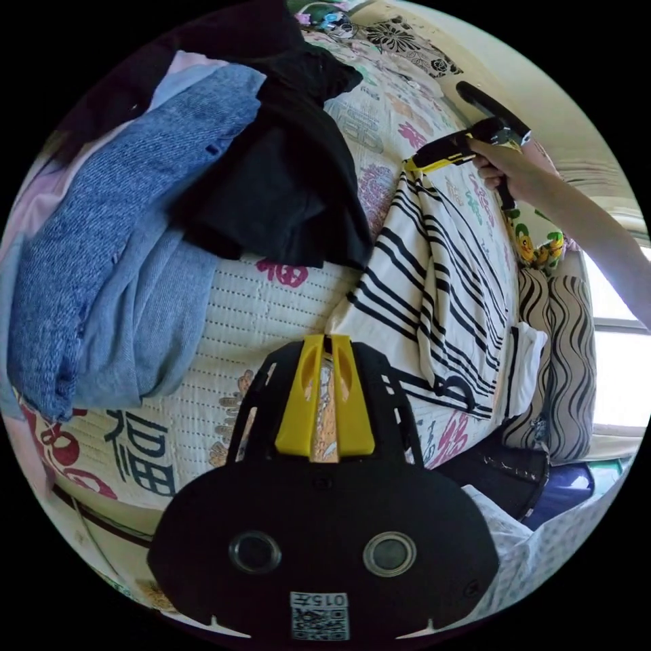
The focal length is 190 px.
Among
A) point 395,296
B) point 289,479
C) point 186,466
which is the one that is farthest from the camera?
point 395,296

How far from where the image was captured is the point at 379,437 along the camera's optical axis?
0.06m

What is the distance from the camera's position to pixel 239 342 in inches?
4.63

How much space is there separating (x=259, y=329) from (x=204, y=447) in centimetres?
9.8

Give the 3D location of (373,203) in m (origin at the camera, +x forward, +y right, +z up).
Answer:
(0.167, 0.047, 0.132)

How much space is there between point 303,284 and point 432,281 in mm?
154

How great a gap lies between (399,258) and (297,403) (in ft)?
0.55

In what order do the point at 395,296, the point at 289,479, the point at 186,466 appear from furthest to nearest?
1. the point at 395,296
2. the point at 186,466
3. the point at 289,479

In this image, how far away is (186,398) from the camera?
10.0 centimetres

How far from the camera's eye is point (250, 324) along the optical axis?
120 millimetres

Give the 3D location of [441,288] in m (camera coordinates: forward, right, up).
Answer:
(0.196, 0.132, 0.050)

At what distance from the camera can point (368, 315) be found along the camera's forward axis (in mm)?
162

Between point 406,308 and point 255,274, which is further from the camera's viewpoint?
point 406,308

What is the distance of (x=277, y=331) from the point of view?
0.13 metres

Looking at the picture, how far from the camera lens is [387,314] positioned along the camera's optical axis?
173mm

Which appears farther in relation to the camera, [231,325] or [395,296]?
[395,296]

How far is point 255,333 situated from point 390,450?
0.342 feet

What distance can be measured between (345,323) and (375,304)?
3.7 cm

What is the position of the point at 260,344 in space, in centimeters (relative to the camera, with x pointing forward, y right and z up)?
(12.4, -4.6, -0.9)

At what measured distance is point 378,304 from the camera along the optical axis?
0.546 feet

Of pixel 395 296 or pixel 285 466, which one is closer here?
pixel 285 466

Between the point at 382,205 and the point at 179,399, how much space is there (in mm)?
247

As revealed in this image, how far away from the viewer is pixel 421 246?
19.6 cm
